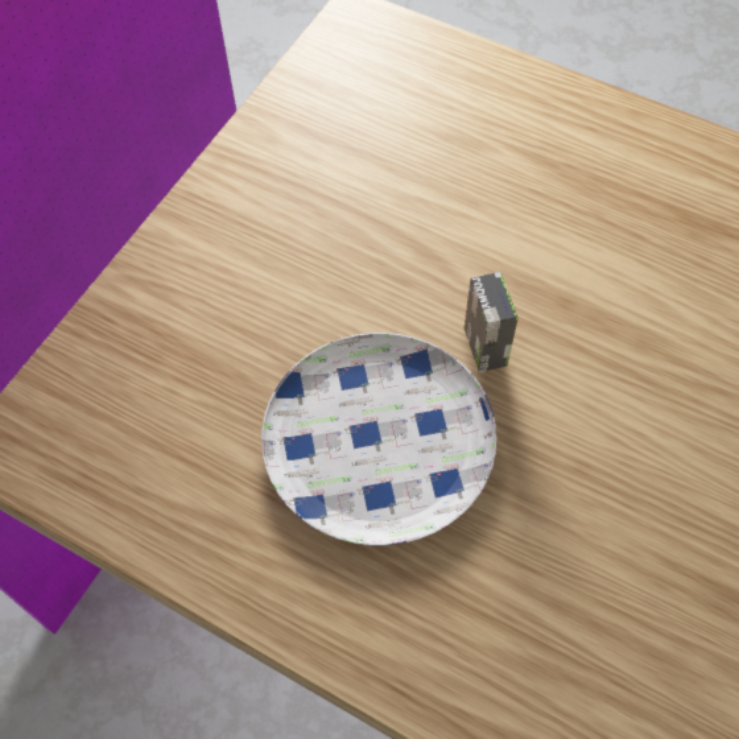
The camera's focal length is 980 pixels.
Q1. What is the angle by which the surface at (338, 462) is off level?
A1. 0 degrees

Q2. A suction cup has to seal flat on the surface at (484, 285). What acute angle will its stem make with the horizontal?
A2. 90 degrees

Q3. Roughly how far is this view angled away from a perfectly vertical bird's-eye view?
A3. 29 degrees

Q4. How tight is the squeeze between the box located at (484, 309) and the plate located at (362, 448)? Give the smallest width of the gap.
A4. 0.4 inches

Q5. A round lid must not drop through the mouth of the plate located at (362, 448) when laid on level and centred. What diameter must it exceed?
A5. 7.1 inches

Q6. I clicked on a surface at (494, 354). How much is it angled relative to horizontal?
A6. 90 degrees

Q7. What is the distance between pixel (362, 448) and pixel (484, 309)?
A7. 5.6 inches

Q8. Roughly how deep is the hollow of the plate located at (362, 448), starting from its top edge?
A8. 0.4 inches

